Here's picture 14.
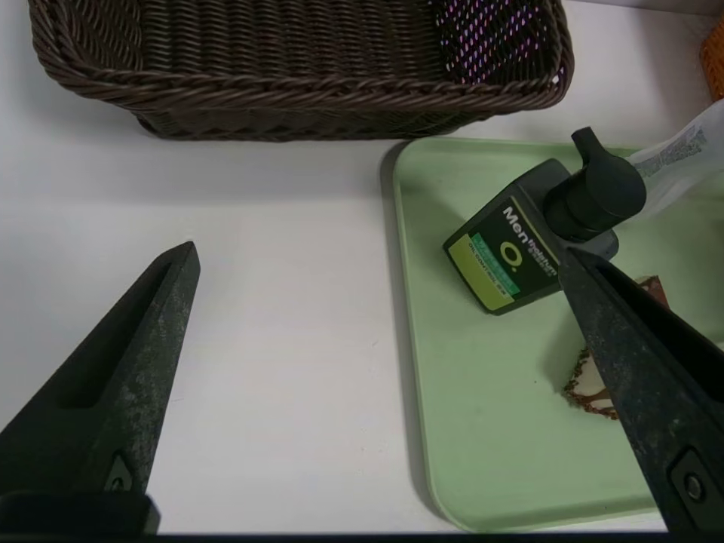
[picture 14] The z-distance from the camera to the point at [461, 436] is 12.3 in.
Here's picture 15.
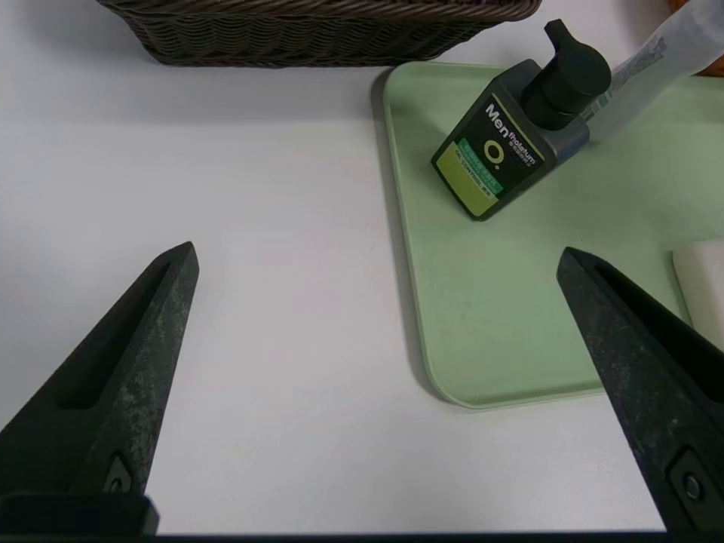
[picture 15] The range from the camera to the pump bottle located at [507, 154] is 12.0 in.
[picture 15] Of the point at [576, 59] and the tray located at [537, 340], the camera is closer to the point at [576, 59].
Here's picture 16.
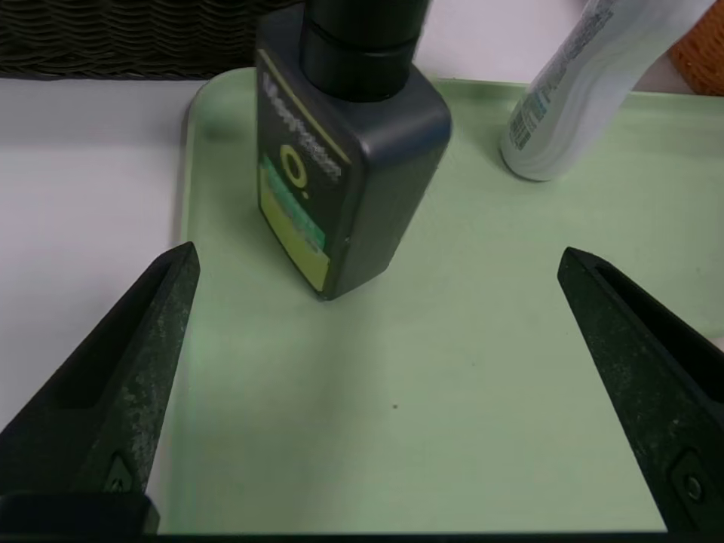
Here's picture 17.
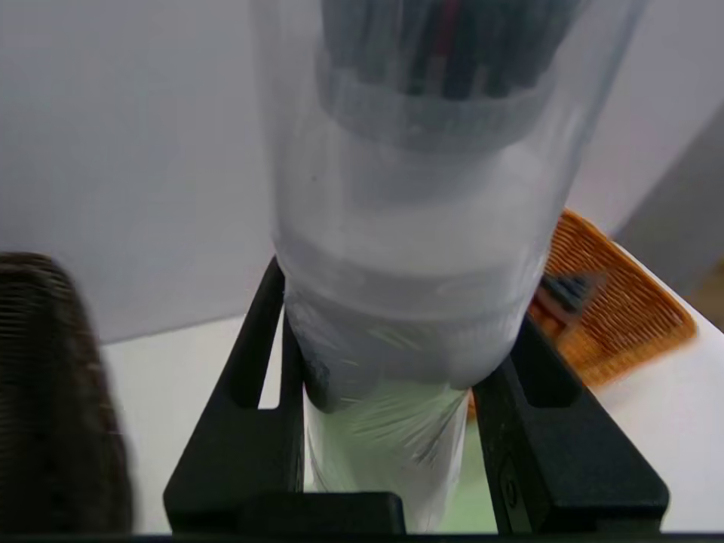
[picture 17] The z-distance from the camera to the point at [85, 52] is 9.2 in.
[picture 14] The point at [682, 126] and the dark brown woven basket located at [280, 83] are 15.3 in apart.
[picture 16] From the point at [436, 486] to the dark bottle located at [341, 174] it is 5.0 in.
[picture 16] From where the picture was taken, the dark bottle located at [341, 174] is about 5.6 in away.
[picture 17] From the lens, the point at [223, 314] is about 16.6 in away.
